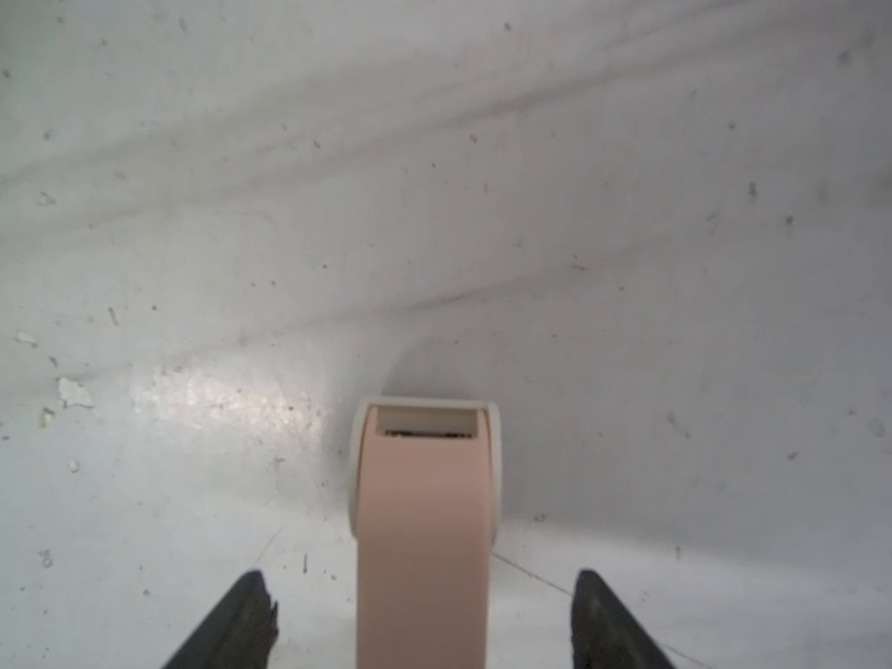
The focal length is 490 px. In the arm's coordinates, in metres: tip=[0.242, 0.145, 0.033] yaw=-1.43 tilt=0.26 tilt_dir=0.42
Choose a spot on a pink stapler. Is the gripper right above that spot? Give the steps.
Pink stapler: at (425, 481)
Going straight down, the gripper lands at: (422, 598)
Gap right in the image ≈ 0.000 m
Gap up in the image ≈ 0.024 m
Image right, in the arm's axes = (cos(yaw), sin(yaw)) = (cos(-1.43), sin(-1.43)) = (0.140, -0.990)
Image up, in the arm's axes = (-sin(yaw), cos(yaw)) = (0.990, 0.140)
Move = gap right × image right + gap up × image up = 0.000 × (0.140, -0.990) + 0.024 × (0.990, 0.140) = (0.024, 0.003) m
Target = tip + move = (0.242, 0.145) + (0.024, 0.003) = (0.266, 0.148) m
Length of the move = √(0.024² + 0.003²) = 0.024 m
Lined up (within 0.02 m)? 0.024 ≥ 0.02, so no
